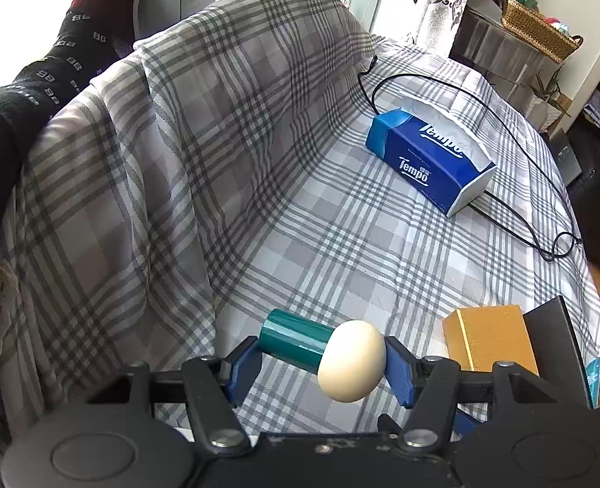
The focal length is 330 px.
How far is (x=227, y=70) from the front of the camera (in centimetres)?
26.5

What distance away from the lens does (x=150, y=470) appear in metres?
0.045

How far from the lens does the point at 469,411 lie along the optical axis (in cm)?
25.5

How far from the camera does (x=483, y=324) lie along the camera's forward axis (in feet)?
0.900

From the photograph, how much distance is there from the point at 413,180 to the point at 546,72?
104.6 centimetres

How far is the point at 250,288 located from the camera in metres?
0.310

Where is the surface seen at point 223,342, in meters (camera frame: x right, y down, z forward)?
(-0.068, 0.085, 0.276)

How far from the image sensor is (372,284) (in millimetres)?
328

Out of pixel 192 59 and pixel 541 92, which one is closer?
pixel 192 59

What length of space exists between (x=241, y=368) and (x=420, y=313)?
24.6cm

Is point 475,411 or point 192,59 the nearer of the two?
point 192,59

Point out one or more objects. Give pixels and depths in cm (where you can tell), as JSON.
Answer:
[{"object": "plaid cloth", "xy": [273, 183], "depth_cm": 36.6}, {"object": "black cable", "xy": [516, 236]}]

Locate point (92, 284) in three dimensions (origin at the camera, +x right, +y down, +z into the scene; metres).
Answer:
(-0.144, 0.025, 0.196)

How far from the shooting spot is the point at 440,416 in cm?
6.3

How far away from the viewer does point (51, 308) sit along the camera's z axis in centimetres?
16.9

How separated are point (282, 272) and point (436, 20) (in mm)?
959

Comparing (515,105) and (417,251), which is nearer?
(417,251)

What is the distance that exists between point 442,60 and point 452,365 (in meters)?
0.796
